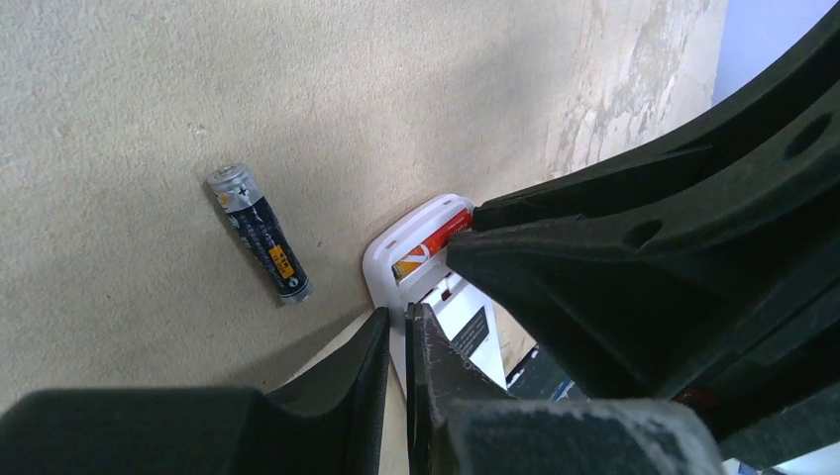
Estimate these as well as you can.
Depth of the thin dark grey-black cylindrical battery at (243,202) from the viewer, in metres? 0.104
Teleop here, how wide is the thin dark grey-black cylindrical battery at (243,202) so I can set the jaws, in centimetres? 1.0
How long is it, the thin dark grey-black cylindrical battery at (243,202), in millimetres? 42
